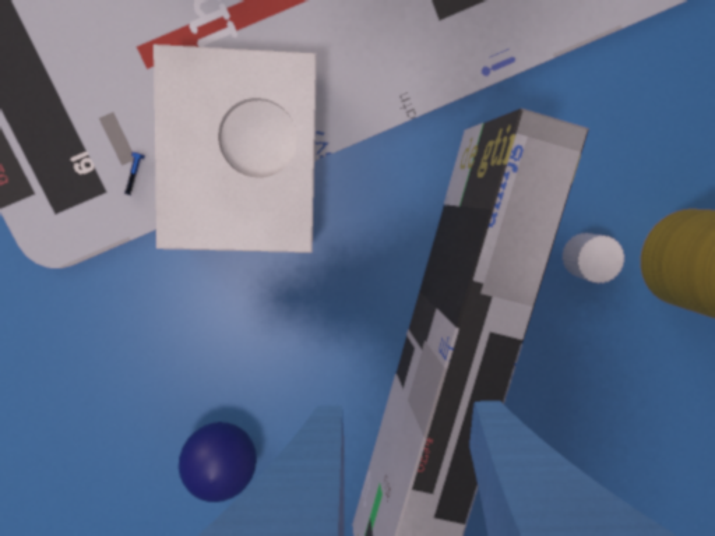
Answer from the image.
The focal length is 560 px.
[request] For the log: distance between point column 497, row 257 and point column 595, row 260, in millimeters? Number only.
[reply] 79
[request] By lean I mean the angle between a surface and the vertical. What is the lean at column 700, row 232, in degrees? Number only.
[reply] 0
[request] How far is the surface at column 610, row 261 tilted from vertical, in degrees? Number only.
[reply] 90
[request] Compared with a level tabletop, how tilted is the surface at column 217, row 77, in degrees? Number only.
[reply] 0
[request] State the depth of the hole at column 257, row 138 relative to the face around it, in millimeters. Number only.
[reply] 7
